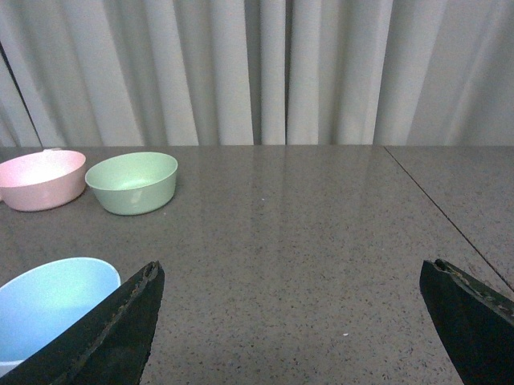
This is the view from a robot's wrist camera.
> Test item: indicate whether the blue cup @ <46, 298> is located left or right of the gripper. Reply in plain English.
To center on the blue cup @ <46, 298>, the arm must translate left.
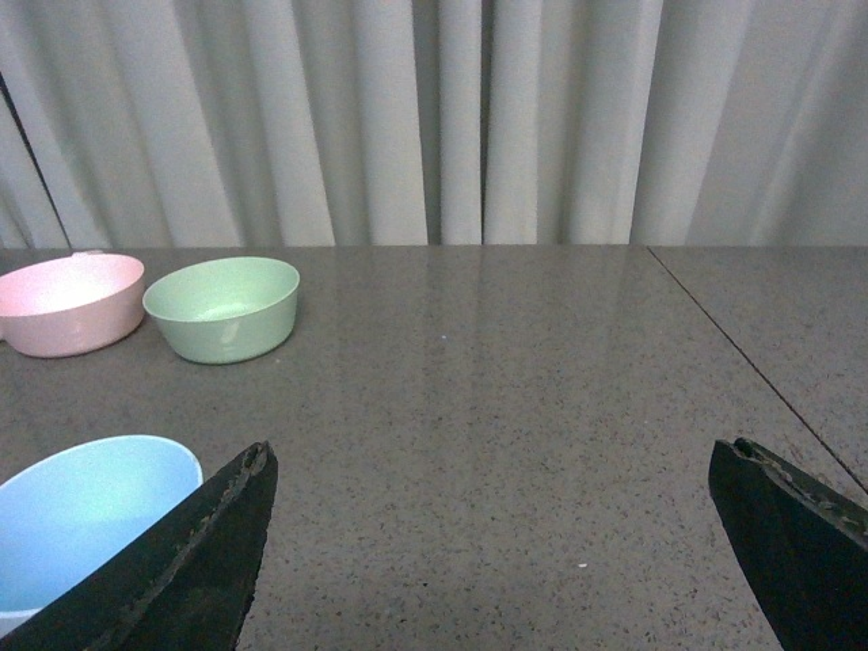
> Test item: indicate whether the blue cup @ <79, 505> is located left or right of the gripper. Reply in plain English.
To center on the blue cup @ <79, 505>, the arm must translate left.
